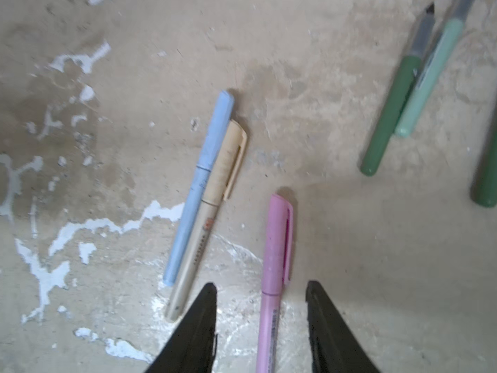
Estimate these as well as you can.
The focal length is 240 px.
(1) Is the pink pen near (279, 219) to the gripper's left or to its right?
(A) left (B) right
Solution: (B) right
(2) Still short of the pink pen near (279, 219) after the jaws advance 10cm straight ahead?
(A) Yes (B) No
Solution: (B) No
